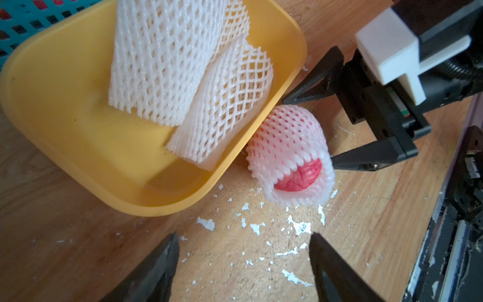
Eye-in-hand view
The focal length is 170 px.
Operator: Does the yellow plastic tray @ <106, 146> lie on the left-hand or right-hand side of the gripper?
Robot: left
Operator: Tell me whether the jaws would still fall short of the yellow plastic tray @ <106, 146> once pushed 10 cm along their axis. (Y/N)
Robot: N.
